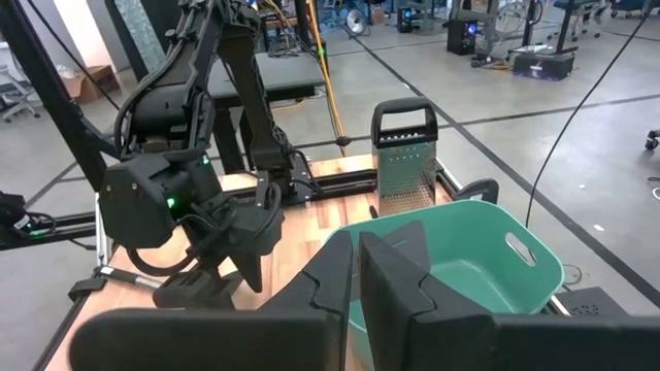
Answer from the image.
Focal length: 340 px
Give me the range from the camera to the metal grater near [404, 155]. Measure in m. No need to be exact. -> about 0.60 metres
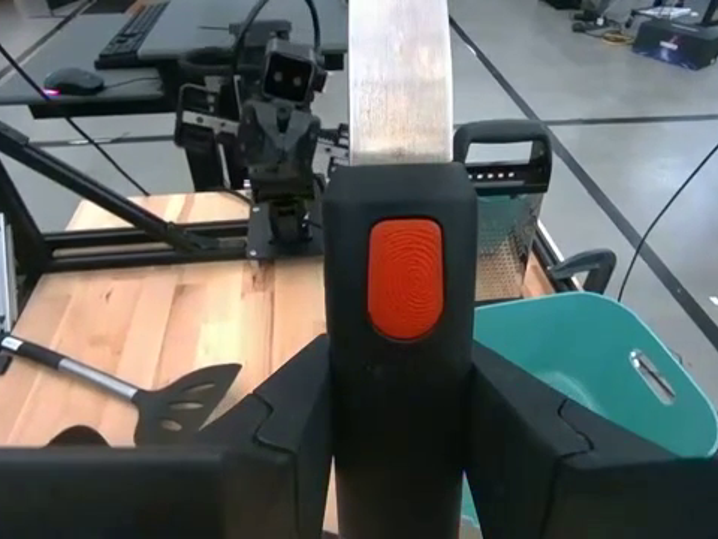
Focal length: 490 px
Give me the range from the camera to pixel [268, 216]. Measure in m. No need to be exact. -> about 0.70 metres
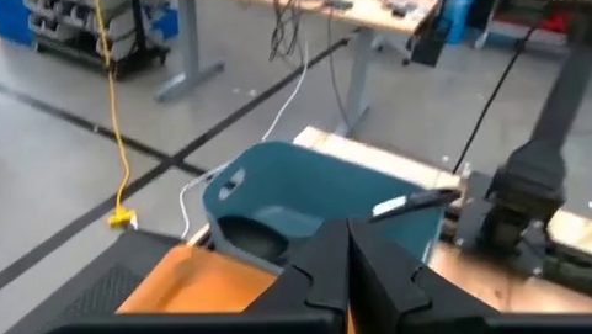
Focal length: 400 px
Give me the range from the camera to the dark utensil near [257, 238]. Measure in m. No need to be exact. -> about 0.54 metres
